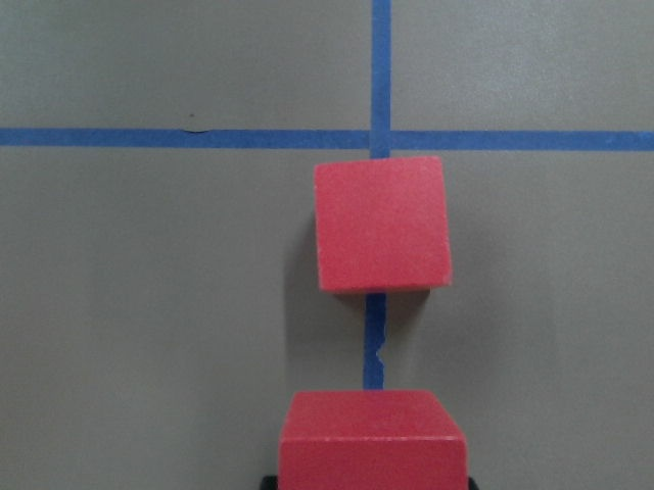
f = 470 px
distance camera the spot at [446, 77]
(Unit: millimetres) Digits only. 238
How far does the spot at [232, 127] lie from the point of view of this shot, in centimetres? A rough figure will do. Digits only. 24
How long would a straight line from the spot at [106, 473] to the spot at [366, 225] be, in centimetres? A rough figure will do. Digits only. 18
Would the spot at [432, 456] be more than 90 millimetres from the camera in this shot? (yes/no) Yes
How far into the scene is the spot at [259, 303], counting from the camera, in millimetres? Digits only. 232
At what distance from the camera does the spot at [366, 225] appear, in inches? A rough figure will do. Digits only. 7
